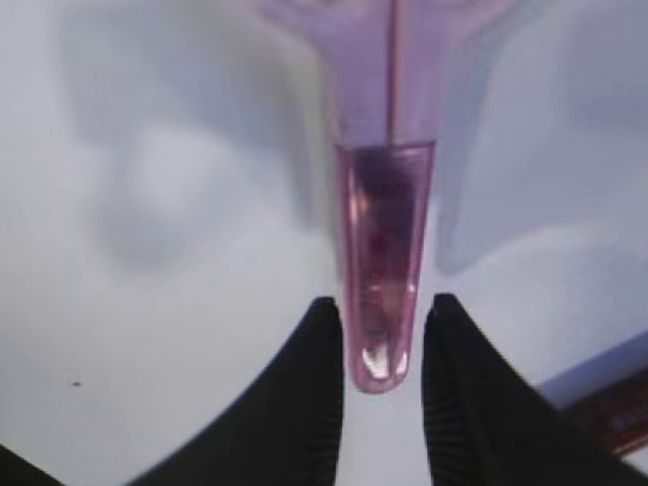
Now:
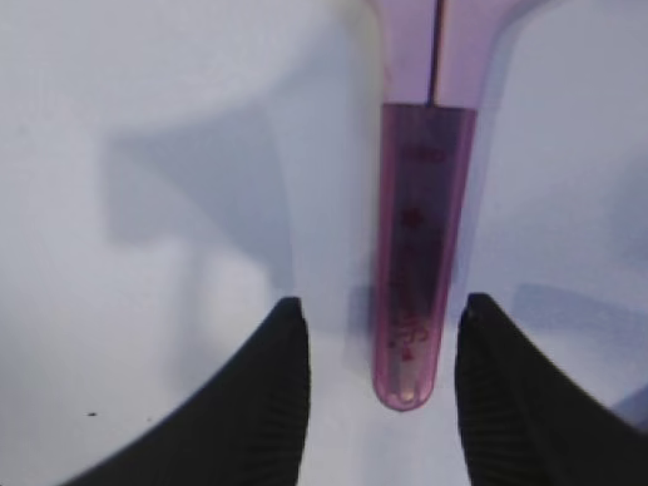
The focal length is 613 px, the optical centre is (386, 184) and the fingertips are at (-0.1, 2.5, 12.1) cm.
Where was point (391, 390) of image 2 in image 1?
[365, 373]
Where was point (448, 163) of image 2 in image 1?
[410, 193]
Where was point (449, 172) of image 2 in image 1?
[411, 199]
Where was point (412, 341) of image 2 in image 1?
[384, 331]
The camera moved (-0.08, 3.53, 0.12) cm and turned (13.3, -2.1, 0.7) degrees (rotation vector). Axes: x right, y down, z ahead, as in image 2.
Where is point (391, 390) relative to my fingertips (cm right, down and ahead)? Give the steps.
Match in image 1: (365, 373)
Lens distortion: small
Without the rotation = (365, 373) rotated by (-13.3, 2.1, -0.7) degrees = (390, 544)
Shift in y = 544 - 390 = 154 px
Pixels from centre = 544 - 184 = 360 px
Depth = (focal length × move down - pixels from centre × move ahead) / shift = (613 × 3.53 - 360 × 0.12) / 154 = (2163.89 - 43.2) / 154 = 2120.69 / 154 = 13.8 cm
Right of the camera = (x - centre x) × depth / focal length = (391 - 386) × 13.8 / 613 = 0.1 cm
Down from the camera = (y - centre y) × depth / focal length = (390 - 184) × 13.8 / 613 = 4.6 cm
Offset = (right, down, depth) - fingertips = (0.1, 4.6, 13.8) - (-0.1, 2.5, 12.1) = (0.2, 2.1, 1.7) cm
Between the fingers? no
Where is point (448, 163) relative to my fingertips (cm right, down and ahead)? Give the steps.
Match in image 1: (410, 193)
Lens distortion: small
Without the rotation = (410, 193) rotated by (-13.3, 2.1, -0.7) degrees = (435, 338)
Shift in y = 338 - 163 = 175 px
Pixels from centre = 338 - 184 = 154 px
Depth = (focal length × move down - pixels from centre × move ahead) / shift = (613 × 3.53 - 154 × 0.12) / 175 = (2163.89 - 18.48) / 175 = 2145.41 / 175 = 12.3 cm
Right of the camera = (x - centre x) × depth / focal length = (448 - 386) × 12.3 / 613 = 1.2 cm
Down from the camera = (y - centre y) × depth / focal length = (163 - 184) × 12.3 / 613 = -0.4 cm
Offset = (right, down, depth) - fingertips = (1.2, -0.4, 12.3) - (-0.1, 2.5, 12.1) = (1.3, -2.9, 0.2) cm
Between the fingers? no
